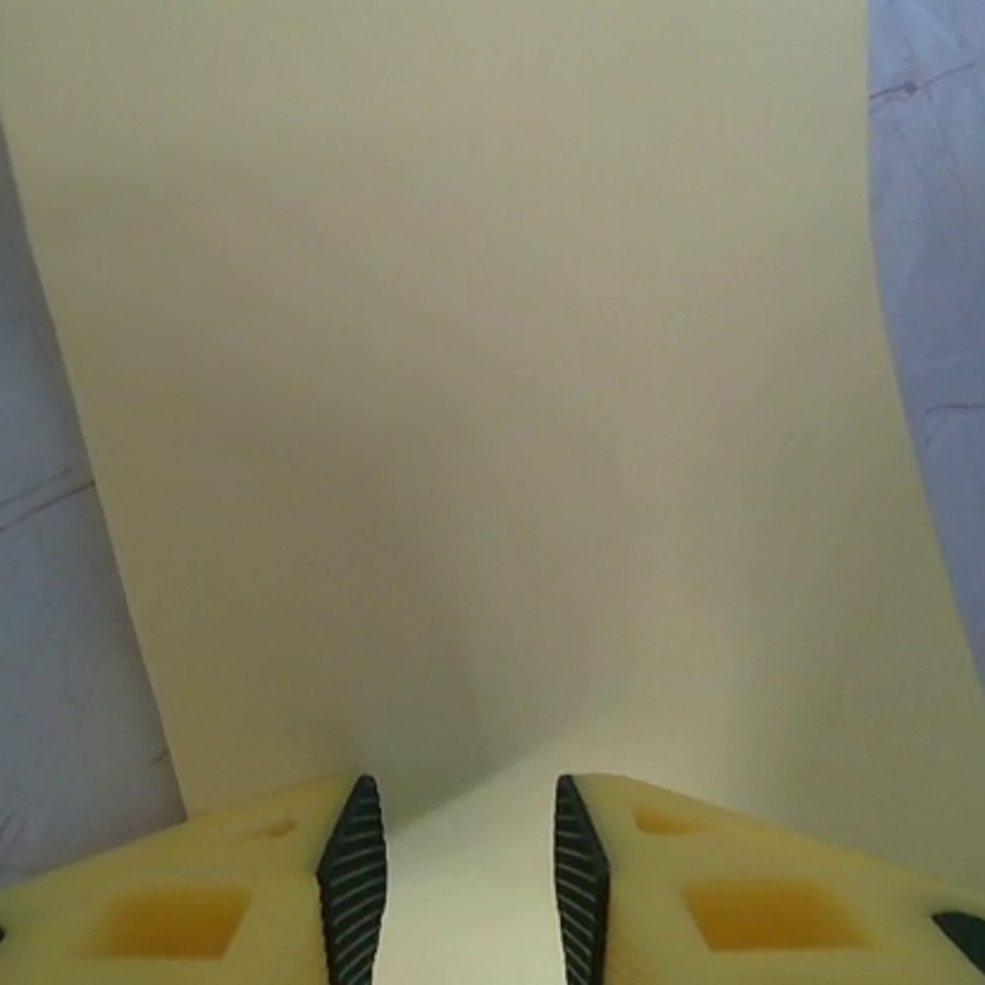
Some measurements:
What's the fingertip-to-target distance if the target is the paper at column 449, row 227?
The distance from the fingertips to the paper is 2.3 inches.
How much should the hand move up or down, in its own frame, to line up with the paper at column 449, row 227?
The gripper's vertical error to the paper at column 449, row 227, expressed in its own frame, is 2.2 inches up.
